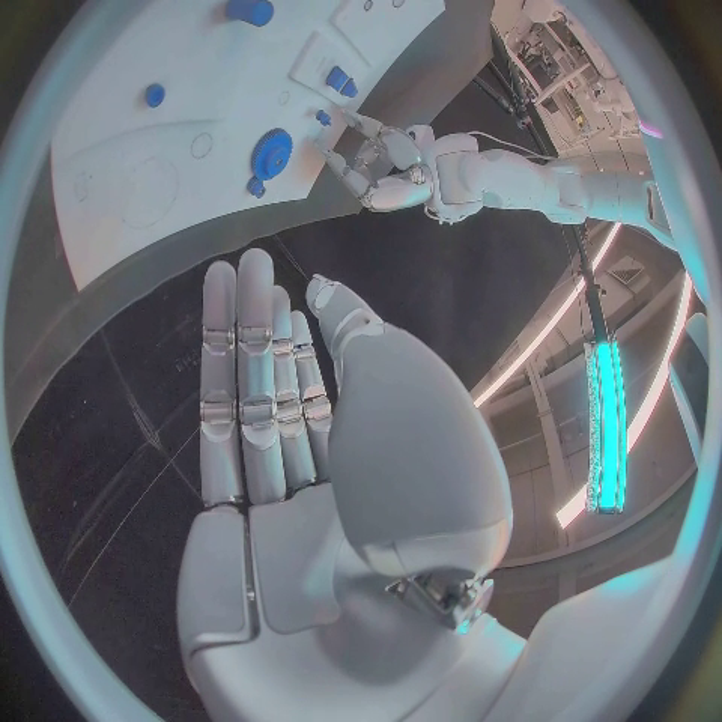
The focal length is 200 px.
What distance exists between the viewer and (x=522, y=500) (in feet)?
5.016

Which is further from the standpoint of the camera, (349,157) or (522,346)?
(522,346)

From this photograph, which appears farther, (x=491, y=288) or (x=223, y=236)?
(x=491, y=288)

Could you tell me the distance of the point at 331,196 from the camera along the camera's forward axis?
17.91 inches

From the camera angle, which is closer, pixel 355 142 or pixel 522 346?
pixel 355 142

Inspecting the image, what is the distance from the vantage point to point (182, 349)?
566 millimetres

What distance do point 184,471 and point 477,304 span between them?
4.619 ft

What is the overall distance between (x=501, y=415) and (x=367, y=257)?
2.573 meters

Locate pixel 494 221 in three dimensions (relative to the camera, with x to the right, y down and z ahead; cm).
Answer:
(68.1, -53.9, 75.4)

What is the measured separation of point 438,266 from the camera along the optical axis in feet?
3.030

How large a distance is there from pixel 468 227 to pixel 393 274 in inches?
16.71

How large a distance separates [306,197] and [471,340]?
1.036m

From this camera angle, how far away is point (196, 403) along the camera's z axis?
56.5cm

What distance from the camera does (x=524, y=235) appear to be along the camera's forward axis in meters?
0.729

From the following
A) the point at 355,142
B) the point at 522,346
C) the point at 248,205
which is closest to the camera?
the point at 248,205

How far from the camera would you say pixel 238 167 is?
18.1cm

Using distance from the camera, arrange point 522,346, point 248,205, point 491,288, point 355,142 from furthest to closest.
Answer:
point 522,346 > point 491,288 > point 355,142 > point 248,205

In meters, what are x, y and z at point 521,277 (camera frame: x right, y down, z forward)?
(0.889, -0.354, 0.823)

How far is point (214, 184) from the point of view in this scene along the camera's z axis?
17.0 cm

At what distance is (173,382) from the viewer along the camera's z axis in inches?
20.56

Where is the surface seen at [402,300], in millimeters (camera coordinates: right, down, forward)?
(256, -254, 1022)

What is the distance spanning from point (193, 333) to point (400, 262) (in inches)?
36.94

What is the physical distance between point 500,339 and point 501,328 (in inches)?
2.09
